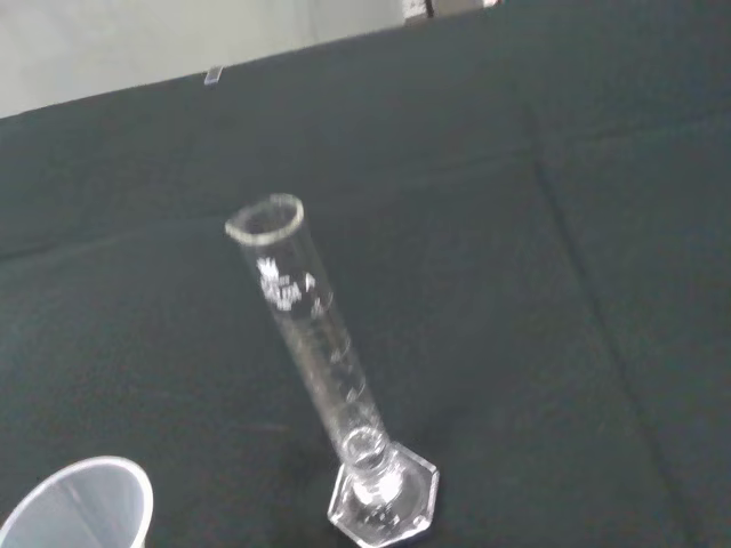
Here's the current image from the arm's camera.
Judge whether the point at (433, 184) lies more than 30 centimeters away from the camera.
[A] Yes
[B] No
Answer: [A]
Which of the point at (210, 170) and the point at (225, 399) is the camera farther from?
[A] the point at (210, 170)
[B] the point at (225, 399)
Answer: [A]
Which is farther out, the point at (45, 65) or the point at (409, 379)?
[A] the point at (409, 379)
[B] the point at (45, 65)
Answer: [B]
